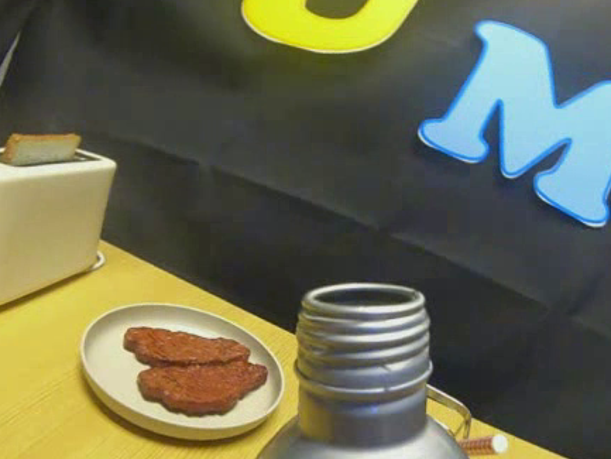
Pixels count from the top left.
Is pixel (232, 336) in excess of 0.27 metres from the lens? Yes.
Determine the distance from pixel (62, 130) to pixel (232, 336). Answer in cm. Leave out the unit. 61.4
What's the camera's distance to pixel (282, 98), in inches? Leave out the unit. 27.1
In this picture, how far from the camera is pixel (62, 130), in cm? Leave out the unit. 79.1
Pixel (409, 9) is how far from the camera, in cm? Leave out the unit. 63.2
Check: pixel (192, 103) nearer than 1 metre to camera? Yes.
